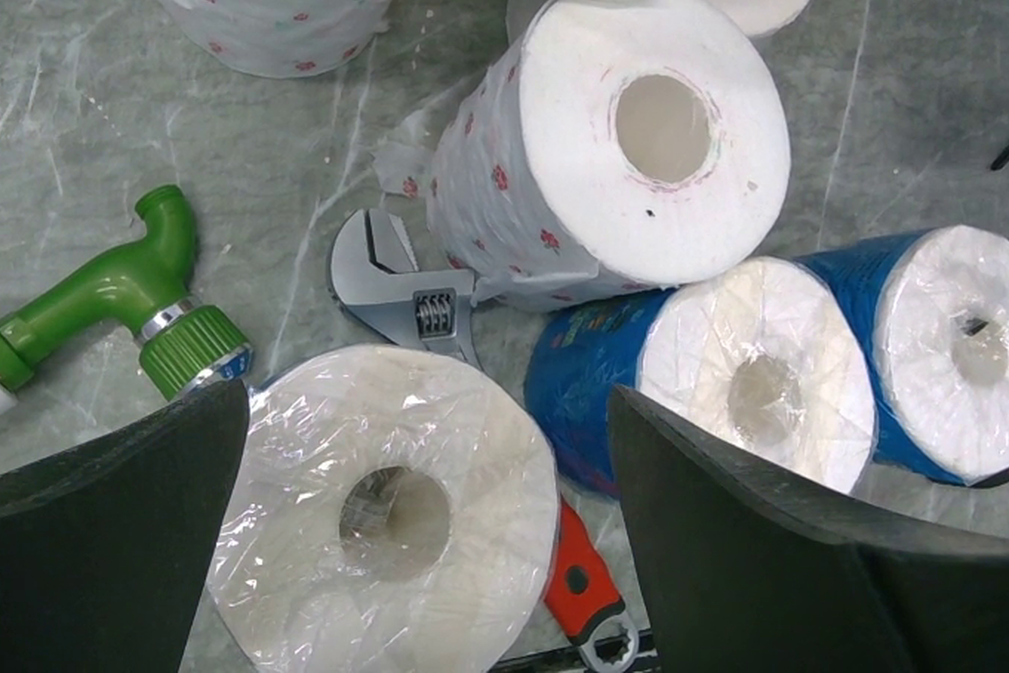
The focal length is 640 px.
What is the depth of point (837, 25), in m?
0.409
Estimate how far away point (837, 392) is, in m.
0.250
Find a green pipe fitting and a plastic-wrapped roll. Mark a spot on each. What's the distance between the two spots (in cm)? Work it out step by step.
Green pipe fitting: pixel (131, 280), depth ≈ 24.6 cm
Plastic-wrapped roll: pixel (943, 291), depth ≈ 27.0 cm
Offset in the image plane ≈ 33.4 cm
Depth offset = 27.0 − 24.6 = 2.4 cm
Total distance = √(offset in the image plane² + depth offset²) = √(33.4² + 2.4²) = 33.5 cm
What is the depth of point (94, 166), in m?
0.271
